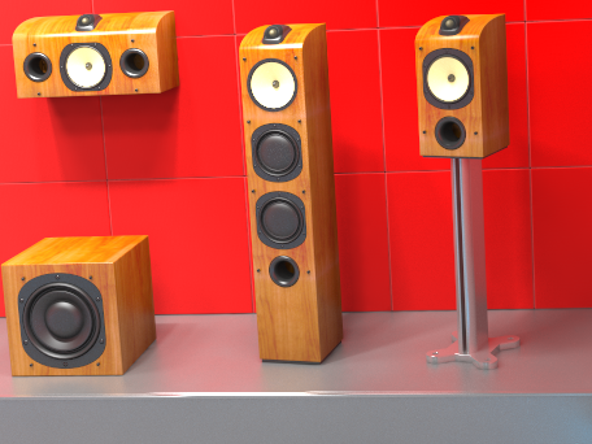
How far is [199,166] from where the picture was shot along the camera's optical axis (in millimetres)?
4102

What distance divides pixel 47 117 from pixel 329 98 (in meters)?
1.12

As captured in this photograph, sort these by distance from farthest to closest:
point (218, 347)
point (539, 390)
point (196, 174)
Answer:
point (196, 174), point (218, 347), point (539, 390)

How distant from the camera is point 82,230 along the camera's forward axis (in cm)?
424

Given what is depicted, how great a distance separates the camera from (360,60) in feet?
12.8

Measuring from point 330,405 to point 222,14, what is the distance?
4.67 ft

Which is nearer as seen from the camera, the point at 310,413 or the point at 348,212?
the point at 310,413

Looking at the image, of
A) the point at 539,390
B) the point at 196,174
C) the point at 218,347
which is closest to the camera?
the point at 539,390

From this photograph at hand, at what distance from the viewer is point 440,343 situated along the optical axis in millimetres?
3726

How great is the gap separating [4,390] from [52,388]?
0.15 metres

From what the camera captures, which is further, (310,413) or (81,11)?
(81,11)

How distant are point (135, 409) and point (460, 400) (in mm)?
951

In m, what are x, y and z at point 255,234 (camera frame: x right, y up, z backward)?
(-0.12, -0.04, -3.58)

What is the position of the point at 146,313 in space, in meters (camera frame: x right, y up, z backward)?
(-0.49, -0.30, -3.88)

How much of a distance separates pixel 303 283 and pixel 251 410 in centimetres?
42

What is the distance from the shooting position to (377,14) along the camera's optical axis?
12.7ft

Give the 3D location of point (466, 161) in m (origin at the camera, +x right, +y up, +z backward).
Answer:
(0.51, 0.18, -3.42)

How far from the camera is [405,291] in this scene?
4072 mm

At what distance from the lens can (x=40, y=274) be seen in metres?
3.63

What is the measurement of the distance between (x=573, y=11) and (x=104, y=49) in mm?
1563

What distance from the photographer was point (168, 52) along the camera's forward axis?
3.91 metres

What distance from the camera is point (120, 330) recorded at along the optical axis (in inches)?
143

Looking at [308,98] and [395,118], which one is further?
[395,118]
